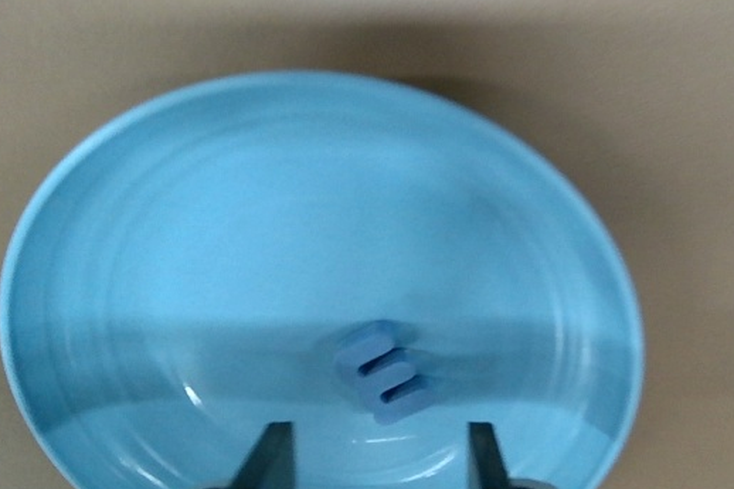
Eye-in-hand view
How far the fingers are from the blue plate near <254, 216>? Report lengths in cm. about 8.0 cm
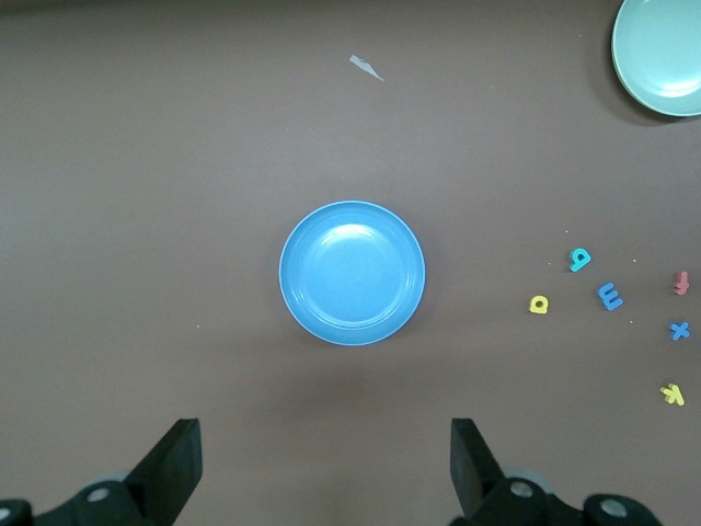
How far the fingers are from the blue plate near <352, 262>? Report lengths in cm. about 43.3 cm
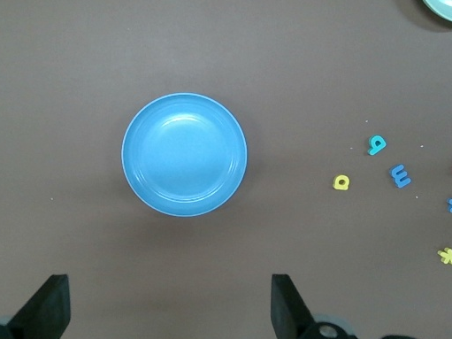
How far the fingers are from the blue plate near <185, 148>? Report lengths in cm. about 39.9 cm
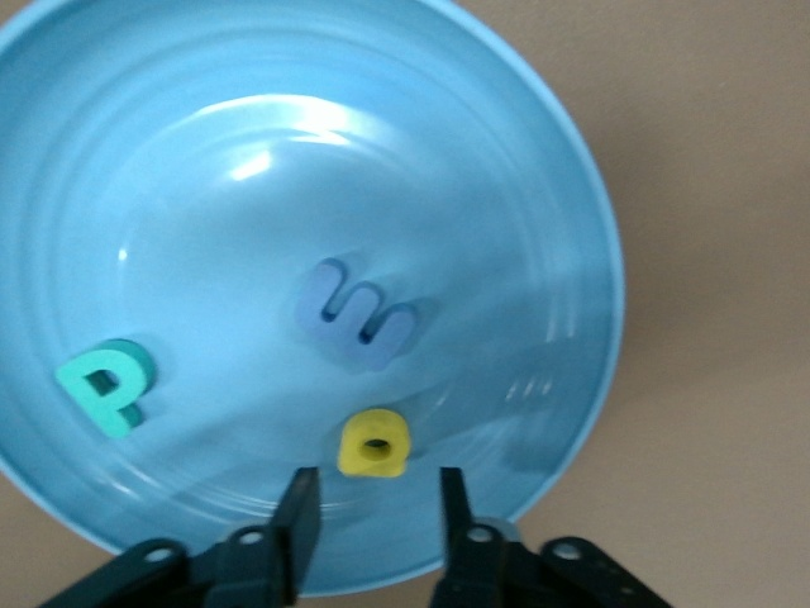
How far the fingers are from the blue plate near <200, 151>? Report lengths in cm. about 12.1 cm
